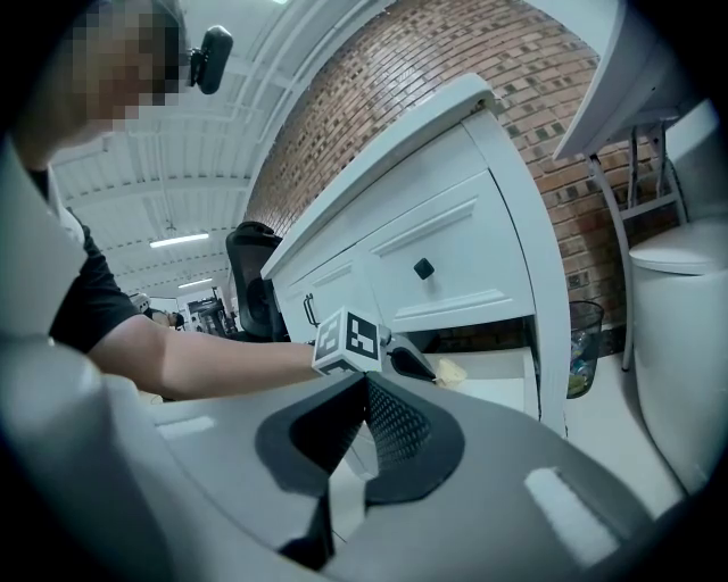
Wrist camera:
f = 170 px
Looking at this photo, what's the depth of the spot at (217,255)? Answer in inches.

144.1 in

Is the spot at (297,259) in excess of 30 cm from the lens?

yep

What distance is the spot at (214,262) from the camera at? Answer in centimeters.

364.0 cm

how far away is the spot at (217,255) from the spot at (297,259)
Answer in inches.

189.7 in

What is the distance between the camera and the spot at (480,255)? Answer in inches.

9.1 in

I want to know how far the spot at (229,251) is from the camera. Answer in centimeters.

81.5 cm

